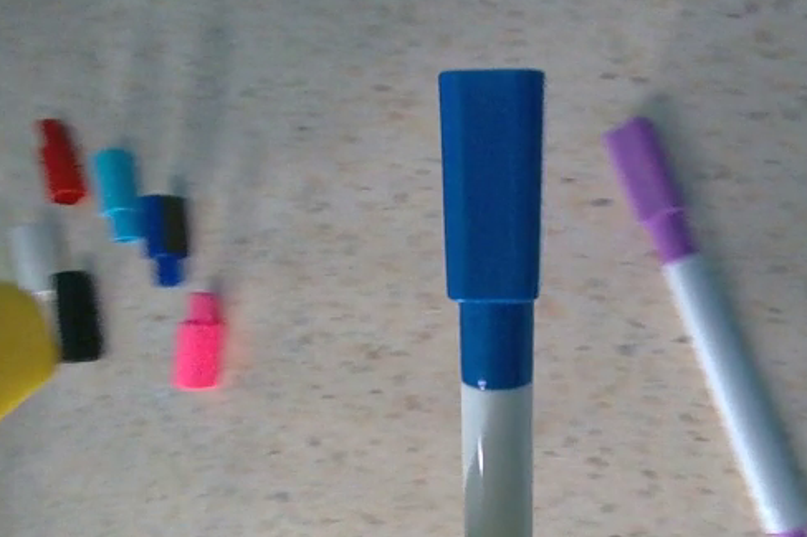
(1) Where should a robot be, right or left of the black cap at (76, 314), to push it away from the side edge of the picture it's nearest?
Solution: left
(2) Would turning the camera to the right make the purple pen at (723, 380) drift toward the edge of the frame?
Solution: no
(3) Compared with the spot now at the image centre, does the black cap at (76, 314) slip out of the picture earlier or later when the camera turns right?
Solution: earlier
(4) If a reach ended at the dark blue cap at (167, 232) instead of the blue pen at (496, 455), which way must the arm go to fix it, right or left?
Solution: right
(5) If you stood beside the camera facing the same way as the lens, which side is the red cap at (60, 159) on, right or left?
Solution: left
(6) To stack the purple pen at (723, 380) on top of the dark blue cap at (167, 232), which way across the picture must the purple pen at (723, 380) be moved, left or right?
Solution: left
